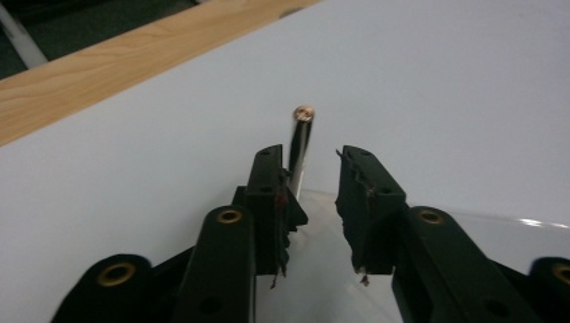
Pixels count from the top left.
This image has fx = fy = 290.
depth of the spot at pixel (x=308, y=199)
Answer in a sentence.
I'd say 14.6 centimeters.
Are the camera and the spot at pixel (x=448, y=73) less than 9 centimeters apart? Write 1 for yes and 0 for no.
0
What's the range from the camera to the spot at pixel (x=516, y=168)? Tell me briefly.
Looks like 16.6 centimeters.
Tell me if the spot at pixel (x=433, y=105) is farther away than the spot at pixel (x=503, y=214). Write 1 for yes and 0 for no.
1
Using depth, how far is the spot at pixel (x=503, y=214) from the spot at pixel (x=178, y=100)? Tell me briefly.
About 19.3 centimeters.
